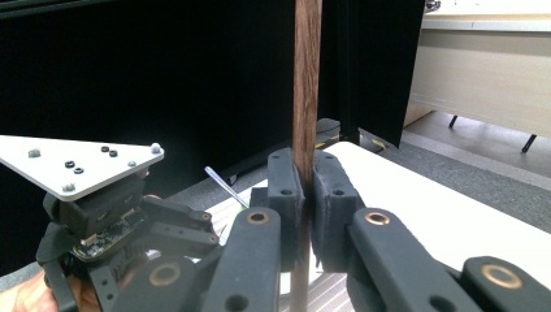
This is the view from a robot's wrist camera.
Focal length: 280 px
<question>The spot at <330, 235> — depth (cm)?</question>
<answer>Its depth is about 7.9cm.</answer>
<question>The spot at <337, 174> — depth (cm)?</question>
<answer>Its depth is about 8.8cm.</answer>
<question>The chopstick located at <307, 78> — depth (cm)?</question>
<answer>Its depth is about 8.6cm.</answer>
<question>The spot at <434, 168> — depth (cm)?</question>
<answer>Its depth is about 154.8cm.</answer>
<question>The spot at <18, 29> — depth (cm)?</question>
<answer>Its depth is about 86.3cm.</answer>
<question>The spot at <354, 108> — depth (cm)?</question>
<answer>Its depth is about 164.8cm.</answer>
